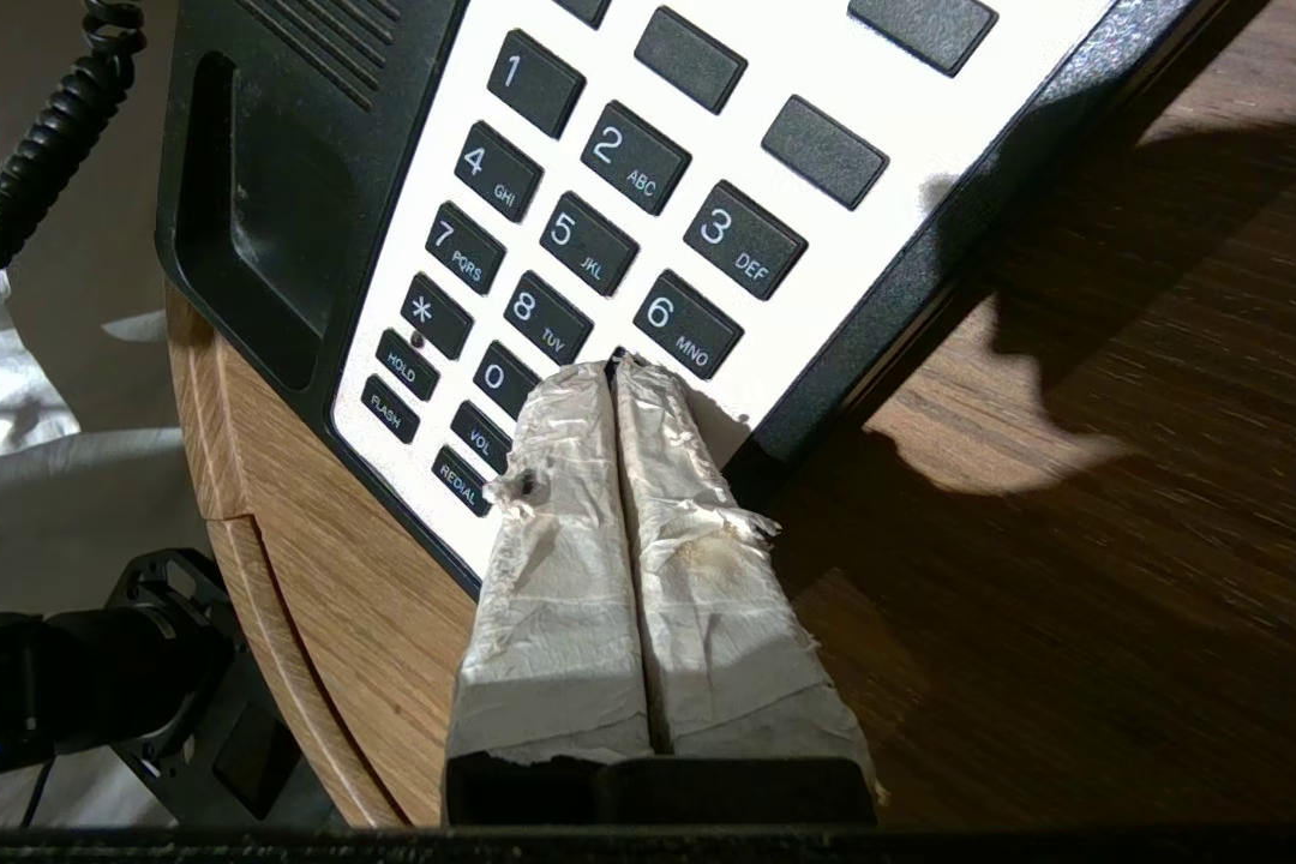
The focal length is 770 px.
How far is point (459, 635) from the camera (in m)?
0.200
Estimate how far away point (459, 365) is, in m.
0.144
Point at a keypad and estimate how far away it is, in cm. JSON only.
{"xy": [633, 157], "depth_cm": 11.4}
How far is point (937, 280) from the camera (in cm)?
9.6
